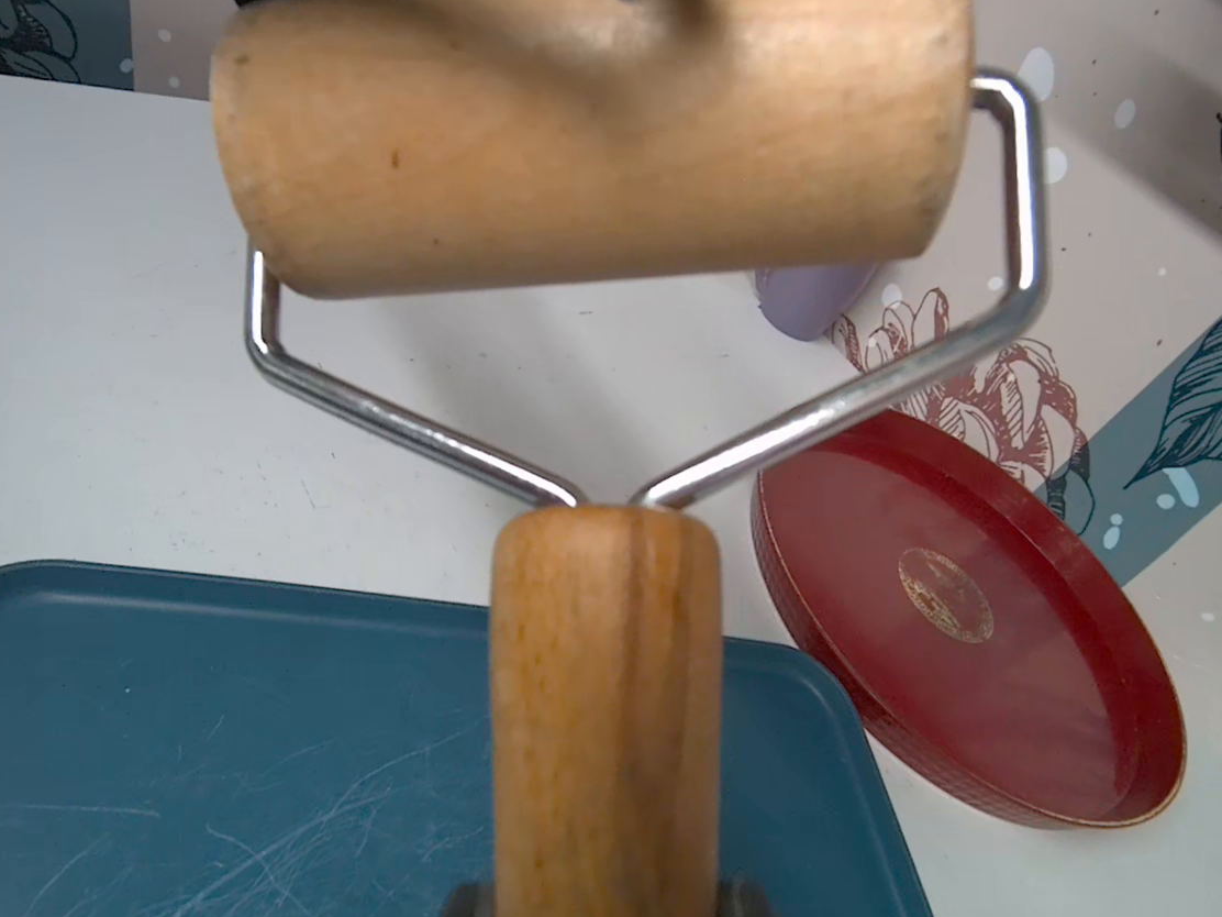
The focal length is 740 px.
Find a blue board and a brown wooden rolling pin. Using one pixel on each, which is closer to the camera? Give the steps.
Blue board: pixel (134, 840), depth ≈ 22.9 cm
Brown wooden rolling pin: pixel (492, 125), depth ≈ 9.0 cm
Compare the depths: 9.0 < 22.9
Answer: brown wooden rolling pin
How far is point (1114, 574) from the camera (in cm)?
54.8
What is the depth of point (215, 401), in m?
0.36
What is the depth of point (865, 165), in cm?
8.6
